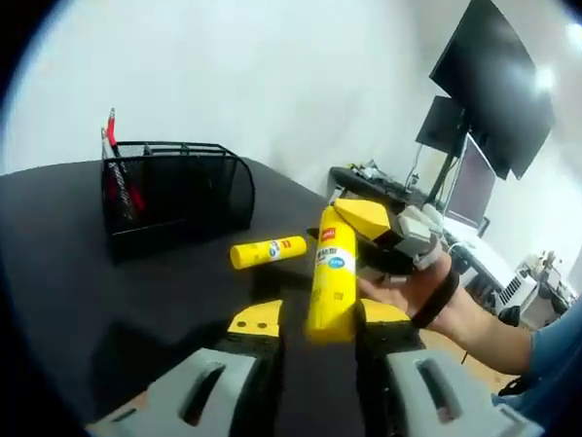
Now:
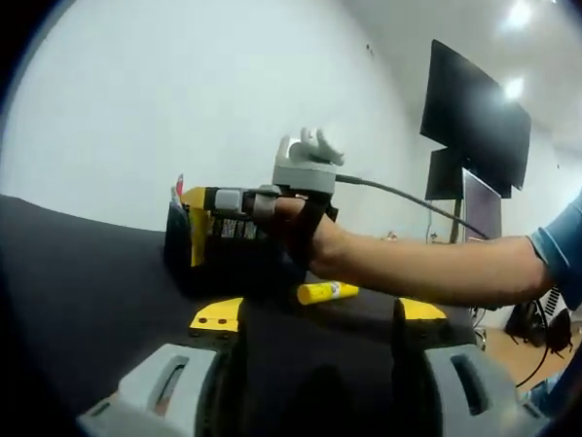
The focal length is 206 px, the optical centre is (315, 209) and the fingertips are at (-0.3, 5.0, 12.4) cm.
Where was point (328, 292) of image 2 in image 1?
[265, 255]
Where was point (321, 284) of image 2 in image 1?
[257, 245]
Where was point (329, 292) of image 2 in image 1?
[266, 255]
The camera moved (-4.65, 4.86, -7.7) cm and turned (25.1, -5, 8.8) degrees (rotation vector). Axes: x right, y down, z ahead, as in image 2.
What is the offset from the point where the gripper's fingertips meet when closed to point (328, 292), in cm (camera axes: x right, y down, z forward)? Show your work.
In image 1: (265, 255)
Lens distortion: small
With the camera's turn undone = (265, 255) rotated by (-25.1, 5, -8.8) degrees = (292, 374)
Shift in y = 374 - 292 = 82 px
Pixels from centre = 374 - 209 = 165 px
Depth = (focal length × move down - pixels from centre × move ahead) / shift = (206 × 4.86 - 165 × (-7.7)) / 82 = (1001.16 - (-1270.5)) / 82 = 2271.66 / 82 = 27.7 cm
Right of the camera ≈ 1.9 cm
Down from the camera ≈ 11.8 cm
From the fingertips = (right, down, depth) - fingertips = (1.9, 11.8, 27.7) - (-0.3, 5.0, 12.4) = (2.2, 6.8, 15.3) cm
Would closing now pinch that exact spot? no
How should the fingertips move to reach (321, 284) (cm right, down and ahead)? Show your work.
In image 1: (257, 245)
Lens distortion: small
With the camera's turn undone = (257, 245) rotated by (-25.1, 5, -8.8) degrees = (281, 360)
Shift in y = 360 - 284 = 76 px
Pixels from centre = 360 - 209 = 151 px
Depth = (focal length × move down - pixels from centre × move ahead) / shift = (206 × 4.86 - 151 × (-7.7)) / 76 = (1001.16 - (-1162.7)) / 76 = 2163.86 / 76 = 28.5 cm
Right of the camera ≈ 0.9 cm
Down from the camera ≈ 10.8 cm
From the fingertips = (right, down, depth) - fingertips = (0.9, 10.8, 28.5) - (-0.3, 5.0, 12.4) = (1.2, 5.8, 16.1) cm
Would closing now pinch that exact spot? no
